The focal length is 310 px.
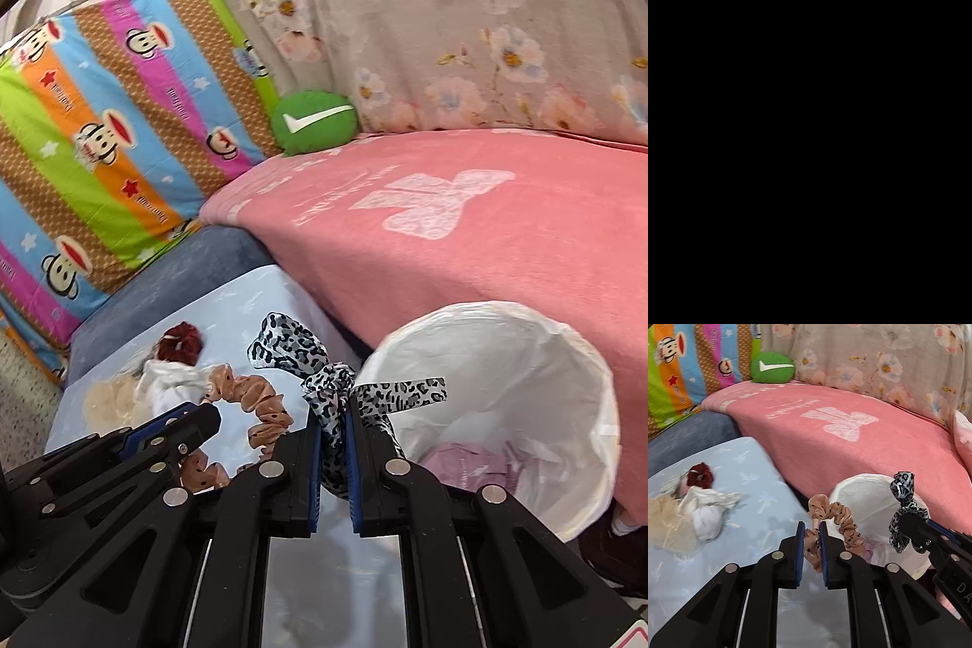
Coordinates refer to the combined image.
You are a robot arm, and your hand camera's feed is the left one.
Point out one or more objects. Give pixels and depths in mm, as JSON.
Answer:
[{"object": "leopard-print ribbon scrunchie", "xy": [323, 383], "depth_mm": 114}, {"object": "white-lined bin", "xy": [597, 400], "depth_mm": 182}]

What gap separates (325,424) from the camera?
0.344 ft

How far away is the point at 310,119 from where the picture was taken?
1040mm

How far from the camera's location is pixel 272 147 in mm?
1153

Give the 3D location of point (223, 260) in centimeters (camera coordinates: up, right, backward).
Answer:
(17.6, -27.9, -81.7)

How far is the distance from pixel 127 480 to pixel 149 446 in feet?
0.075

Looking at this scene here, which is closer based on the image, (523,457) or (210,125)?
(523,457)

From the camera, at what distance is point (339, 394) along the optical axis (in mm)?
113

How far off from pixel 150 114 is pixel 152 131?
70 mm

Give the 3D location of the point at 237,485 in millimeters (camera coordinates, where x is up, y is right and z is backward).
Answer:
(-40, -22, -68)

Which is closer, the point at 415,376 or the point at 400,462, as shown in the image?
the point at 400,462

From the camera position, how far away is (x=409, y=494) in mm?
64

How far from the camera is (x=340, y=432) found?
0.106 metres

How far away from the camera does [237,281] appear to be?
22.87 inches

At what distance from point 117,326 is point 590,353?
0.942 m

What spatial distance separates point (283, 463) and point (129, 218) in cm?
112.9

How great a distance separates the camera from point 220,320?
1.618 feet

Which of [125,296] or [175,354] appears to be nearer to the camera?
[175,354]
